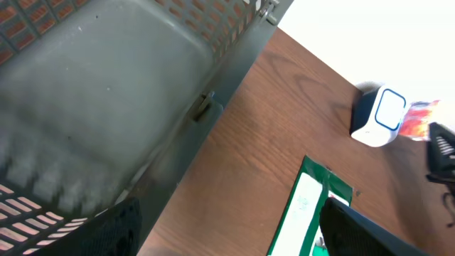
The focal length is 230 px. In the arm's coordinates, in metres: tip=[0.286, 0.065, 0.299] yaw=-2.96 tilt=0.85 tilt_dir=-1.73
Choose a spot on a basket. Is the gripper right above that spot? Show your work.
Basket: pixel (50, 205)
Spot straight below the gripper: (158, 207)
Gap right in the image ≈ -0.138 m
Gap up in the image ≈ 0.000 m
Image right, in the arm's axes = (cos(yaw), sin(yaw)) = (cos(-2.96), sin(-2.96)) = (-0.984, -0.181)
Image up, in the arm's axes = (-sin(yaw), cos(yaw)) = (0.181, -0.984)
Move = gap right · image right + gap up · image up = -0.138 · (-0.984, -0.181) + 0.000 · (0.181, -0.984) = (0.136, 0.025) m
Goal = tip + move = (0.286, 0.065) + (0.136, 0.025) = (0.422, 0.090) m
Length of the move = √(0.136² + 0.025²) = 0.138 m
Lined up (within 0.02 m)? 0.138 ≥ 0.02, so no
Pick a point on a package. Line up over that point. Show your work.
Package: pixel (297, 241)
Spot straight below the gripper: (158, 207)
Gap right in the image ≈ 0.253 m
Gap up in the image ≈ -0.057 m
Image right, in the arm's axes = (cos(yaw), sin(yaw)) = (cos(-2.96), sin(-2.96)) = (-0.984, -0.181)
Image up, in the arm's axes = (-sin(yaw), cos(yaw)) = (0.181, -0.984)
Move = gap right · image right + gap up · image up = 0.253 · (-0.984, -0.181) + (-0.057) · (0.181, -0.984) = (-0.259, 0.010) m
Goal = tip + move = (0.286, 0.065) + (-0.259, 0.010) = (0.027, 0.075) m
Length of the move = √((-0.259)² + 0.010²) = 0.259 m
Already lined up (within 0.02 m)? 0.259 ≥ 0.02, so no
